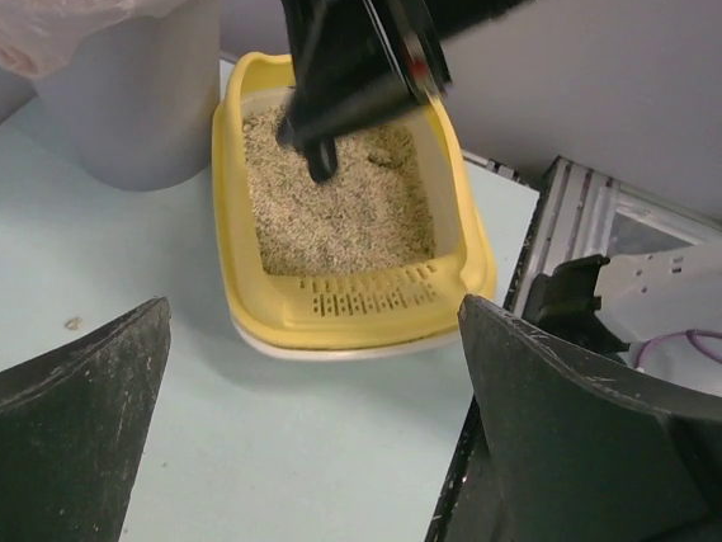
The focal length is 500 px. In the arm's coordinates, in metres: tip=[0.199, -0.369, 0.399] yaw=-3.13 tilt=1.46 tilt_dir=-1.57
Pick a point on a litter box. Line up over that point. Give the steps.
Litter box: pixel (399, 310)
Going straight down, the gripper lands at: (287, 480)
Gap right in the picture ≈ 0.099 m
Gap up in the picture ≈ 0.133 m
Picture right, in the arm's axes = (cos(yaw), sin(yaw)) = (cos(-3.13), sin(-3.13)) = (-1.000, -0.012)
Picture up, in the arm's axes = (-sin(yaw), cos(yaw)) = (0.012, -1.000)
Move = gap right × picture right + gap up × picture up = 0.099 × (-1.000, -0.012) + 0.133 × (0.012, -1.000) = (-0.097, -0.134) m
New position = tip + move = (0.199, -0.369) + (-0.097, -0.134) = (0.102, -0.503) m
Length of the move = √((-0.097)² + (-0.134)²) = 0.165 m
Lined up before the move (within 0.02 m)? 0.165 ≥ 0.02, so no
